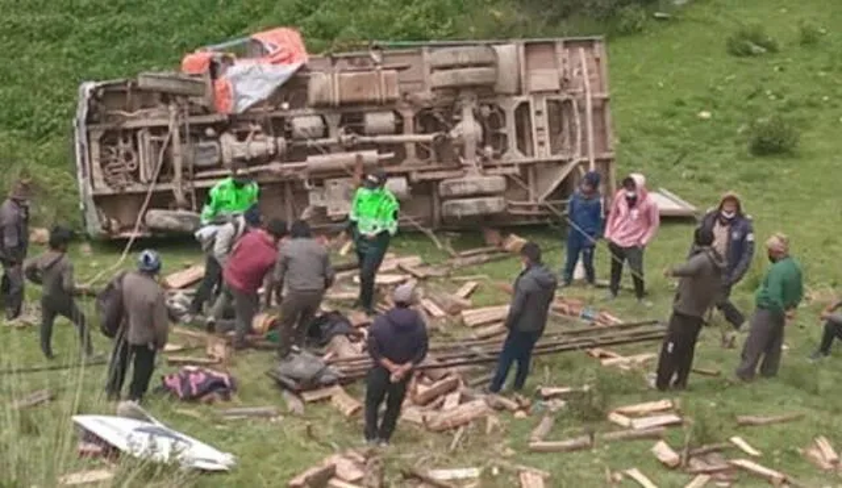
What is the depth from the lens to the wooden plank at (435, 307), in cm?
2007.8
